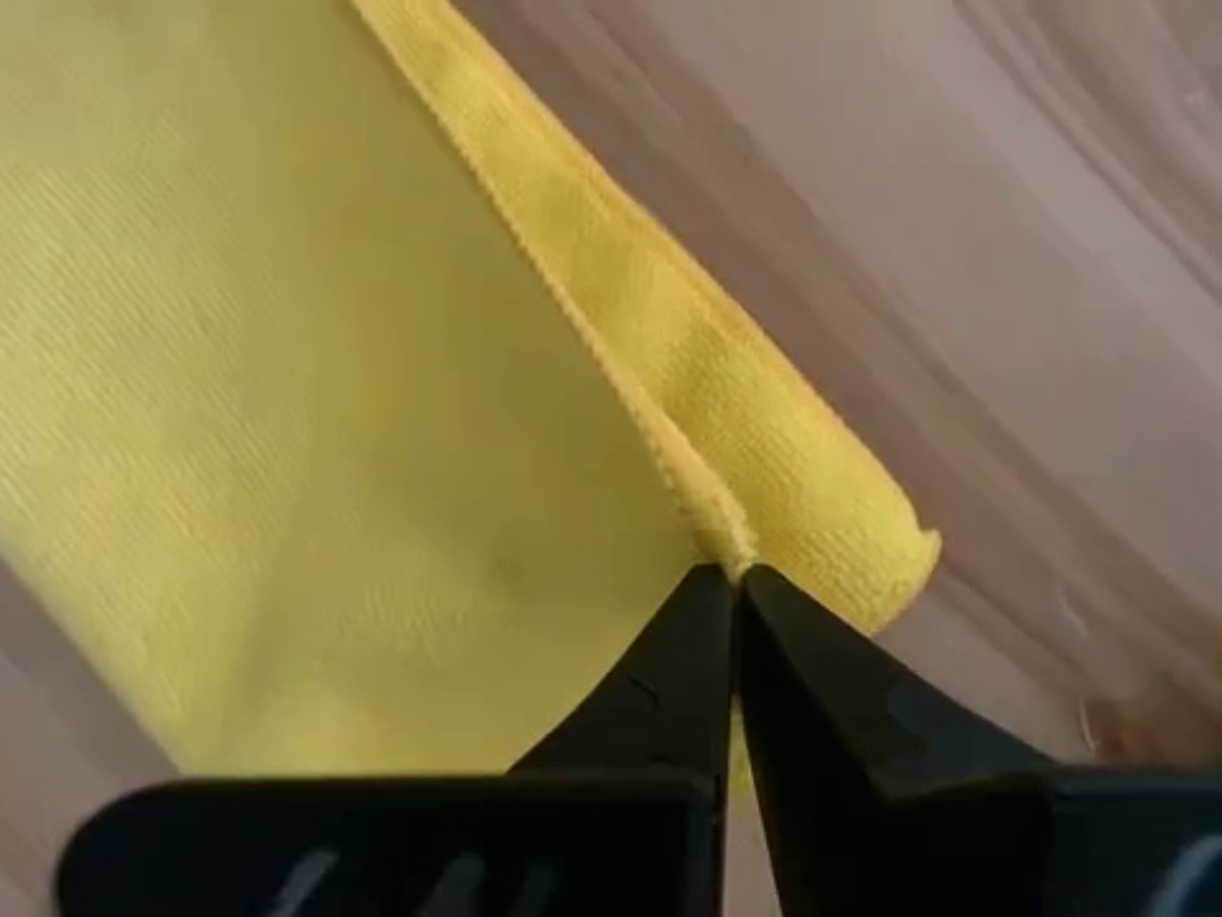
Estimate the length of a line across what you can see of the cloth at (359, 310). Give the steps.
Physical size ≈ 15.1 cm
Opposite edges: (39, 595), (561, 131)
Apparent size = √((561 − 39)² + (595 − 131)²) = 698 px
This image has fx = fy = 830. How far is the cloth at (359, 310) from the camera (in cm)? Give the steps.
Distance = focal length × physical size ÷ apparent size = 830 × 15.1 ÷ 698 = 18.0 cm
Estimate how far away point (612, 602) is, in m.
0.173
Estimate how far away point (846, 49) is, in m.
0.175
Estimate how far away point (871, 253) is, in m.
0.176
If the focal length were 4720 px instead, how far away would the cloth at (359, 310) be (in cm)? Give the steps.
Distance = focal length × physical size ÷ apparent size = 4720 × 15.1 ÷ 698 = 102.1 cm
